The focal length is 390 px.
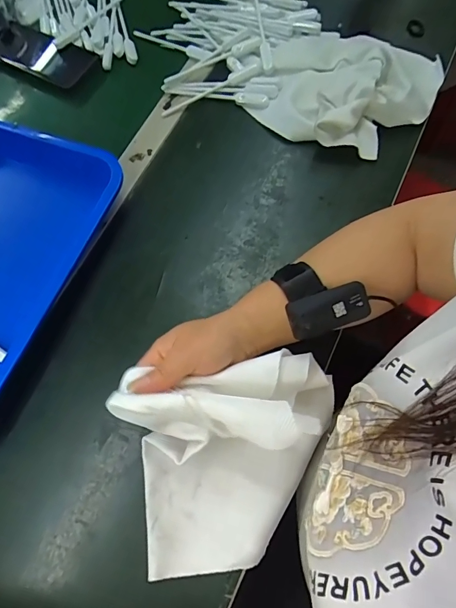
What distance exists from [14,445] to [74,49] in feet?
1.829

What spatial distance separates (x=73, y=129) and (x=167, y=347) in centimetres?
42.4

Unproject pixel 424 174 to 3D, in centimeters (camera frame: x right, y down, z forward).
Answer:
(63.6, -42.1, 125.7)

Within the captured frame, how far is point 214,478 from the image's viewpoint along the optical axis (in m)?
0.366

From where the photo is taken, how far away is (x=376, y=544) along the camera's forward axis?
256 mm

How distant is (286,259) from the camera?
0.442 metres

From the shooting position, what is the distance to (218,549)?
1.126 feet

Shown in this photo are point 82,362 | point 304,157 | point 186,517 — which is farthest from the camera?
point 304,157

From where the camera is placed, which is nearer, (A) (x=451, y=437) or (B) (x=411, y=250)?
(A) (x=451, y=437)

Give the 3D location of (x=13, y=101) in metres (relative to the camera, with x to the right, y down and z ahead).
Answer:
(-0.318, -0.300, 0.575)

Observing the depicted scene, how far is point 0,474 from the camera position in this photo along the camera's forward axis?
37.6 cm

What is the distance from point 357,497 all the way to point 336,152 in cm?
37.9

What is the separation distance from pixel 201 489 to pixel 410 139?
47.2cm

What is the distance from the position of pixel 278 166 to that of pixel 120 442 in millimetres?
368

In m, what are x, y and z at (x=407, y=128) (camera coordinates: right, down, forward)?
(0.225, -0.220, 0.486)

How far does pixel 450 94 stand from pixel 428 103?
726mm

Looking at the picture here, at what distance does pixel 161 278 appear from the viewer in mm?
440

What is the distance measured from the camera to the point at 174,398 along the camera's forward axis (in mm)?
307

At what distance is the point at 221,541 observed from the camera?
1.136 feet

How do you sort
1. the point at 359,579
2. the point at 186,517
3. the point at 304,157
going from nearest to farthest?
the point at 359,579 < the point at 186,517 < the point at 304,157

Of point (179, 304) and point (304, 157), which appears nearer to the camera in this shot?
point (179, 304)

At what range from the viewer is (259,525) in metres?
0.352
